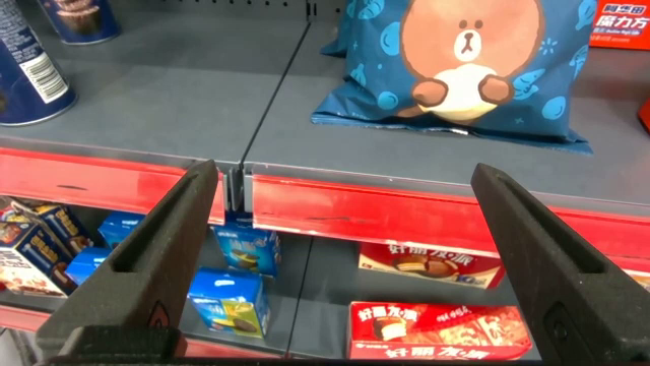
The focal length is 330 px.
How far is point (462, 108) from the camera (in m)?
0.232
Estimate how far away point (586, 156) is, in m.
0.244
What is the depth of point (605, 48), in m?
0.380
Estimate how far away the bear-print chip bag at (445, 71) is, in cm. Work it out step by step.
Physical span ≈ 15.5 cm
Opposite edges: (346, 68), (575, 76)
Span in the image = √((575 - 346)² + (76 - 68)²) = 229 px
Distance = focal length × physical span / span in the image = 330 × 15.5 / 229 = 22.3 cm
